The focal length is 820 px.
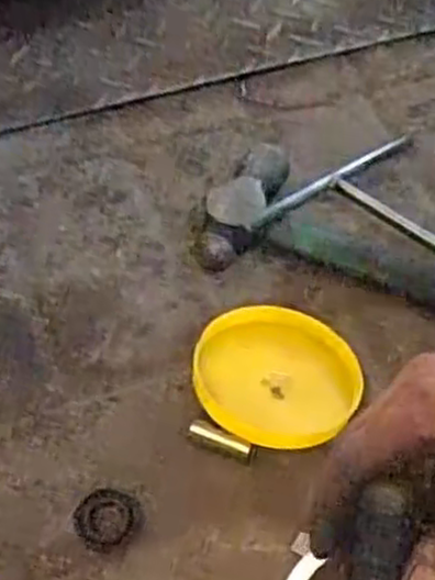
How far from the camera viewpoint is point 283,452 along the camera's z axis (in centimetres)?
49.6

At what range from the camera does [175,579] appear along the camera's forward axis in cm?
45.8

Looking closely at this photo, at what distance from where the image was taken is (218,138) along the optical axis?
69.9 cm

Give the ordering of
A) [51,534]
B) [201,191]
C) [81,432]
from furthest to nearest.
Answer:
[201,191] > [81,432] > [51,534]

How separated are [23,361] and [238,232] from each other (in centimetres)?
17.2

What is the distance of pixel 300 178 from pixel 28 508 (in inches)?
13.78

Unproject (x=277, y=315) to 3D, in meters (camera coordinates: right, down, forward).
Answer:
(0.041, 0.018, 0.556)

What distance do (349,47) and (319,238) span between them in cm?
24.4

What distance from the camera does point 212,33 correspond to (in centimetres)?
74.7

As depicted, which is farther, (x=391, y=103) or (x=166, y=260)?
(x=391, y=103)

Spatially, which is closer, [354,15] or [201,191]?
[201,191]

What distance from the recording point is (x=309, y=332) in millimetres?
553

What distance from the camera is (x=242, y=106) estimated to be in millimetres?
720

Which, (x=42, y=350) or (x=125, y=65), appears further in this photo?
(x=125, y=65)

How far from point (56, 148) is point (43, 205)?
0.060 m

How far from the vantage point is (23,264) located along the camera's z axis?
606 mm

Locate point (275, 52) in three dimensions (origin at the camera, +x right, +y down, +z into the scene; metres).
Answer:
(0.052, -0.207, 0.749)

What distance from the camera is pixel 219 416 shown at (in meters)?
0.492

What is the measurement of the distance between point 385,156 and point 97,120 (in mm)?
235

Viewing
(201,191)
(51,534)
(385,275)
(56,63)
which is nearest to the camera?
(51,534)

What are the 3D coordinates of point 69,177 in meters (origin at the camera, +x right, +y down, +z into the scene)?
(-0.114, -0.086, 0.663)

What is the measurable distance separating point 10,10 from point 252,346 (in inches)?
14.68

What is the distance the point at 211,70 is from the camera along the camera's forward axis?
29.20 inches
